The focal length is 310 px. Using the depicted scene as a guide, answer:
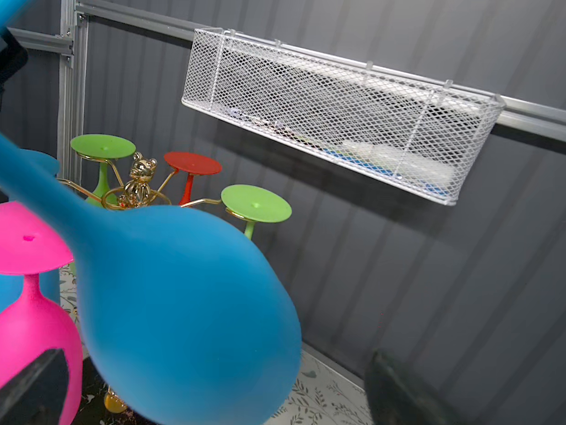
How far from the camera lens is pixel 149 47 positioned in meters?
0.598

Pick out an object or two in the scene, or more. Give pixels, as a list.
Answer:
- bowl (189,327)

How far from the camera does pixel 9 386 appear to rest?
0.066m

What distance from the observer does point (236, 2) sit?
515mm

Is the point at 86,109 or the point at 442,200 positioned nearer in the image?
the point at 442,200

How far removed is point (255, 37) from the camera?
20.59 inches

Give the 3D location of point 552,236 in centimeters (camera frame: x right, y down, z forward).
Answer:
(33.1, 2.5, 47.6)

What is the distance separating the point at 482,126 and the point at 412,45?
0.170 metres

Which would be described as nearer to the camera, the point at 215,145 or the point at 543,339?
the point at 543,339

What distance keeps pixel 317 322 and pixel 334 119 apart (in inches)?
14.66

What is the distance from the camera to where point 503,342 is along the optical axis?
0.533m

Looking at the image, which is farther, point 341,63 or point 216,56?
point 341,63

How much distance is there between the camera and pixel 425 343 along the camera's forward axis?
57.3 cm

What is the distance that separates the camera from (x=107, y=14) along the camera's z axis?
58.3 centimetres

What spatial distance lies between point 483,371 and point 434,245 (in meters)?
0.194

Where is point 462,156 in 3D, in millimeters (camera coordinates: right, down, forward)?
(183, -57, 371)

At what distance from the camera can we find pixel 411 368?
593mm

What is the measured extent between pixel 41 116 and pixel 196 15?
0.465 m
